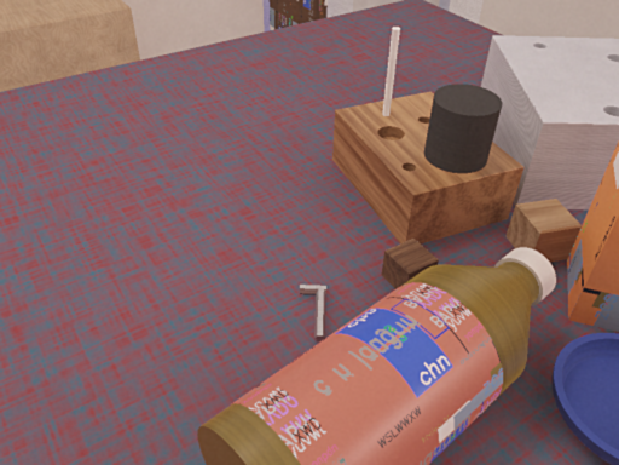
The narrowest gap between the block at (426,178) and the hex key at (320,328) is 2.6 inches.
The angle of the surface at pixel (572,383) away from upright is 89 degrees.
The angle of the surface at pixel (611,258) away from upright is 0 degrees.
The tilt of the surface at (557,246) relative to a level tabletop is 90 degrees.
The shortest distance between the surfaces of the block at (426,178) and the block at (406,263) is 0.6 inches.
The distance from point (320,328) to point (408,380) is 4.0 inches.
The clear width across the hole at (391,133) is 0.8 inches.
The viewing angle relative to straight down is 49 degrees.
